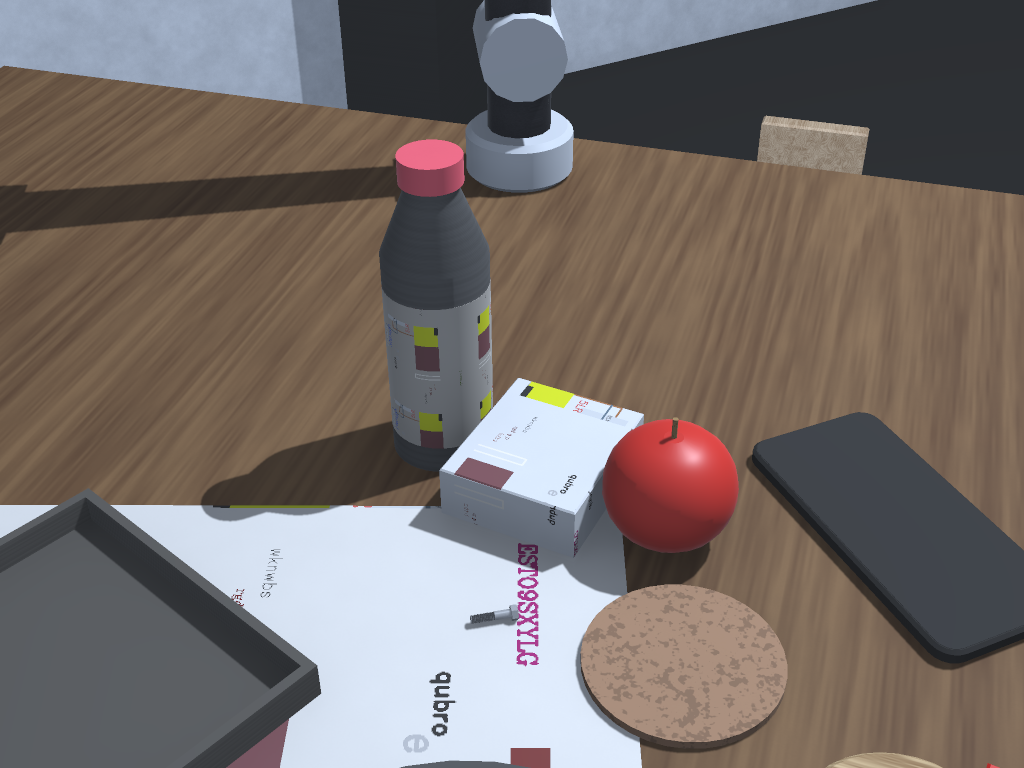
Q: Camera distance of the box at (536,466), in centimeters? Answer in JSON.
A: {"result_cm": 59.3}
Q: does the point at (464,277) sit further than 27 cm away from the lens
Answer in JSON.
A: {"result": true}
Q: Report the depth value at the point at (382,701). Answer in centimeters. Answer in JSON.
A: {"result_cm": 51.7}
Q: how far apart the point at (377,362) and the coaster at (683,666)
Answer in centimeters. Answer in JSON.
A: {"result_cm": 26.9}
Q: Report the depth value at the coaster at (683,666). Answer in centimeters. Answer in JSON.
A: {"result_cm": 52.6}
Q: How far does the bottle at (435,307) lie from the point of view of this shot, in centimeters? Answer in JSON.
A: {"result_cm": 57.6}
